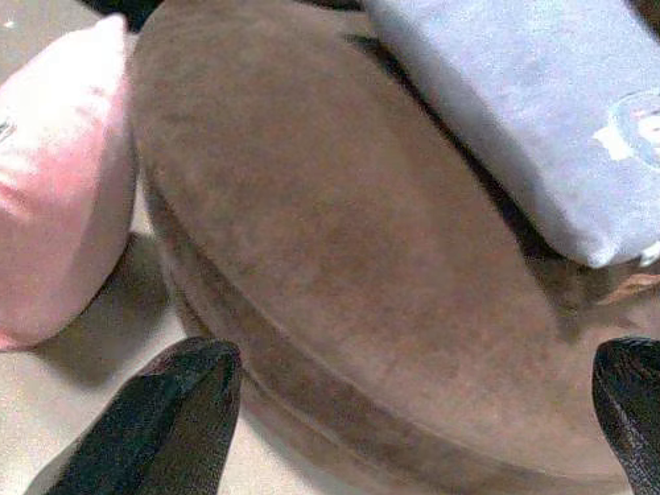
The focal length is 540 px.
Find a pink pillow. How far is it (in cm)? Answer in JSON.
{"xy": [46, 184], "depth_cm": 49.5}
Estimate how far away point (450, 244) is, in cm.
45.7
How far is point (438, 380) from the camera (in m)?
0.414
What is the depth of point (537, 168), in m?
0.416
